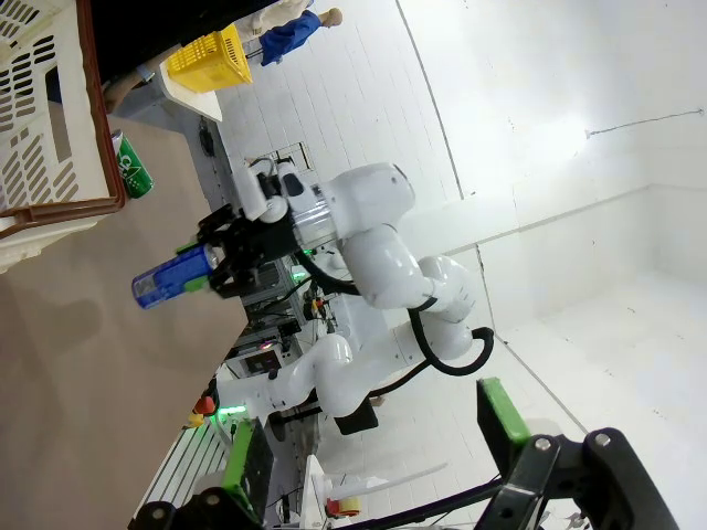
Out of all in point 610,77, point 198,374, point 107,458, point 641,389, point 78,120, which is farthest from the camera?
point 610,77

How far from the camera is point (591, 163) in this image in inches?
139.93

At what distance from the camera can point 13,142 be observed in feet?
0.96

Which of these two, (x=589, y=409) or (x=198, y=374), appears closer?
(x=198, y=374)

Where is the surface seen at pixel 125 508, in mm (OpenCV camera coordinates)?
(-299, 317, 416)

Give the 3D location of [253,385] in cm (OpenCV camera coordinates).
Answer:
(-24.7, 29.7, 101.2)

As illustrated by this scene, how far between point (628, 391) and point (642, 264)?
207.8 cm

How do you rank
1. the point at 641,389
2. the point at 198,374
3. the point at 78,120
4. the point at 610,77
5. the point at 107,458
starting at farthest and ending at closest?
the point at 610,77
the point at 641,389
the point at 198,374
the point at 107,458
the point at 78,120

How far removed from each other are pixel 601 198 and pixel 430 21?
2544 millimetres

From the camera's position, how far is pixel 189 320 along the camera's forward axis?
0.86 metres

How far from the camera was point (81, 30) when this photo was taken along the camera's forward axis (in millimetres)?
267

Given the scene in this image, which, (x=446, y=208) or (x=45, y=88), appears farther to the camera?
(x=446, y=208)

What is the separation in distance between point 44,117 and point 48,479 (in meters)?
0.38

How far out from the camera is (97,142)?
288 millimetres

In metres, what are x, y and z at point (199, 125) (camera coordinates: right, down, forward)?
(-1.304, -1.313, 3.218)

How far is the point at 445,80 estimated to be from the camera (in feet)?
11.19

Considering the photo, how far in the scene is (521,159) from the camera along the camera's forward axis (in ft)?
11.81

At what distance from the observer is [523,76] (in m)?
3.35

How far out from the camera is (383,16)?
323.9 cm

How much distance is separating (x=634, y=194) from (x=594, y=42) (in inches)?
68.33

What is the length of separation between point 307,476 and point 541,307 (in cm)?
361.0

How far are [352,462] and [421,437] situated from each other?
0.62 m
